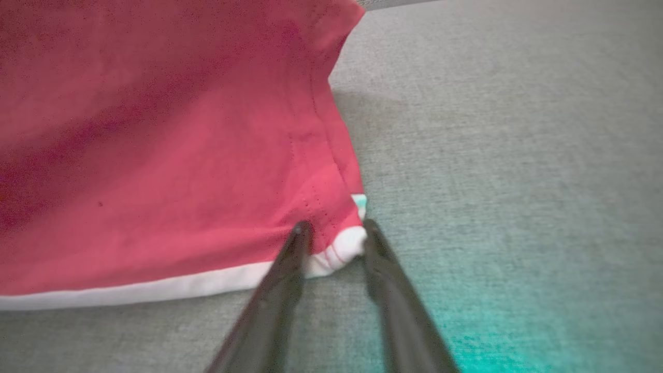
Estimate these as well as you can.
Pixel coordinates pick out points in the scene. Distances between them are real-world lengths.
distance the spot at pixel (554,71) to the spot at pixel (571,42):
3.9 centimeters
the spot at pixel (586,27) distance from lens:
15.8 centimeters
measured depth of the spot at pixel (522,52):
14.9 centimeters
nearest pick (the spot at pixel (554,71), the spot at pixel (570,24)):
the spot at pixel (554,71)
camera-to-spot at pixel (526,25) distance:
16.6 centimeters
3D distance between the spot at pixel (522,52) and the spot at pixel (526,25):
4.0 centimeters
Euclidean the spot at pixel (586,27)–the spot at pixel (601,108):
9.1 centimeters
